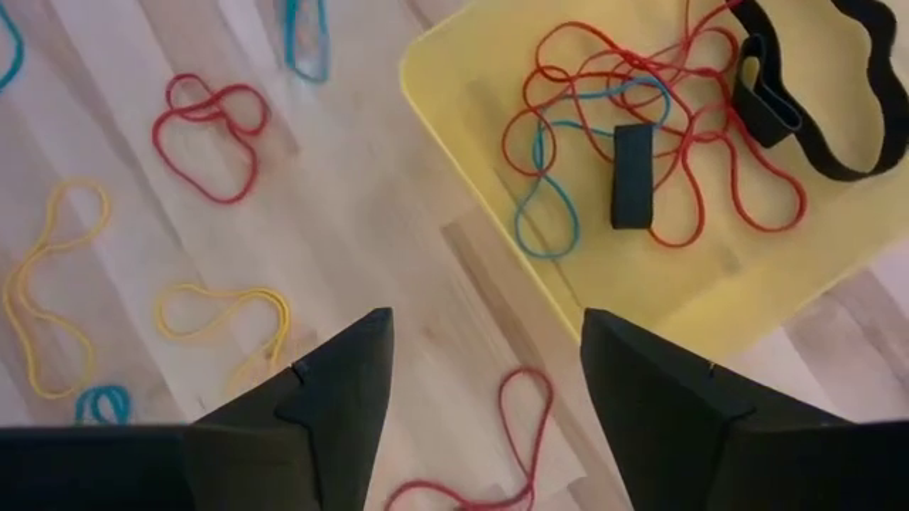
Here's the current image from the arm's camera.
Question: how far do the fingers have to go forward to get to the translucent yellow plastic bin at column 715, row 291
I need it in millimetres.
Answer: 133 millimetres.

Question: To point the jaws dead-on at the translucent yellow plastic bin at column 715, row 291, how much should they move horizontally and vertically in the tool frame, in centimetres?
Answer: Right by 13.2 centimetres; down by 5.1 centimetres.

